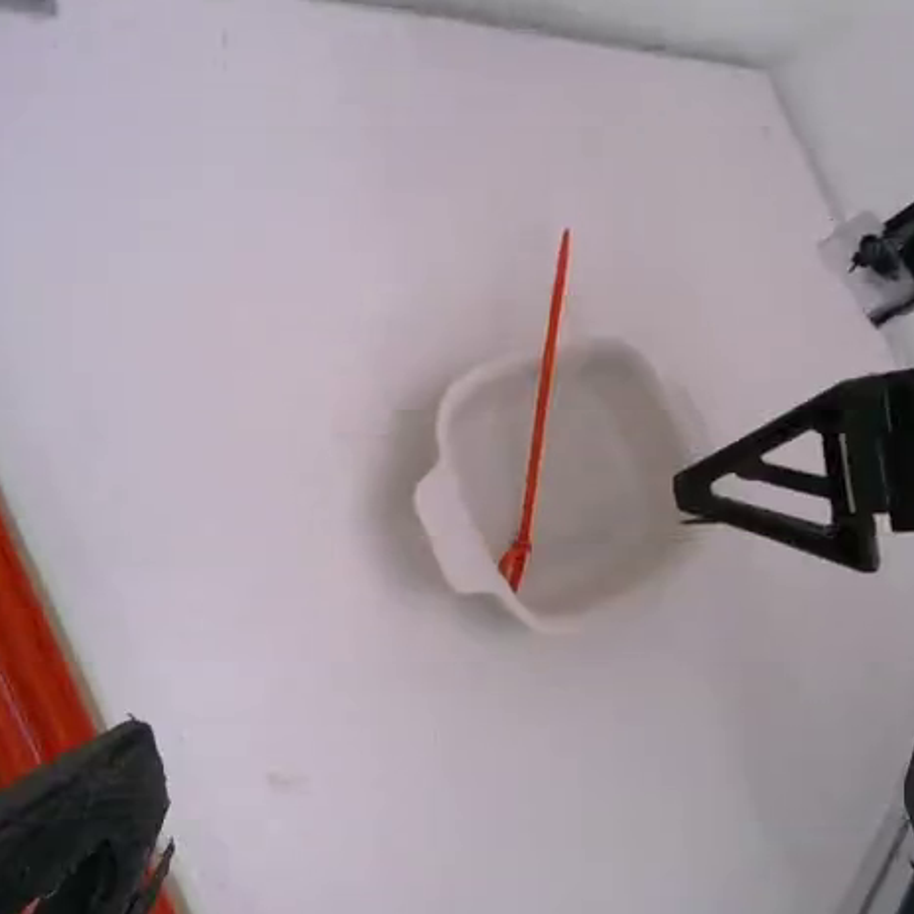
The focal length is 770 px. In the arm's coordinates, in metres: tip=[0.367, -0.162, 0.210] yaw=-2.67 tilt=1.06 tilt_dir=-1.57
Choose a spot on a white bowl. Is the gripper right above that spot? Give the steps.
White bowl: at (617, 442)
Going straight down, the gripper lands at: (108, 810)
Gap right in the picture ≈ 0.254 m
Gap up in the picture ≈ 0.224 m
Picture right, in the arm's axes = (cos(yaw), sin(yaw)) = (cos(-2.67), sin(-2.67)) = (-0.891, -0.454)
Picture up, in the arm's axes = (-sin(yaw), cos(yaw)) = (0.454, -0.891)
Move = gap right × picture right + gap up × picture up = 0.254 × (-0.891, -0.454) + 0.224 × (0.454, -0.891) = (-0.125, -0.315) m
New position = tip + move = (0.367, -0.162) + (-0.125, -0.315) = (0.242, -0.477) m
Distance to move = √((-0.125)² + (-0.315)²) = 0.339 m
Lined up (within 0.02 m)? 0.339 ≥ 0.02, so no
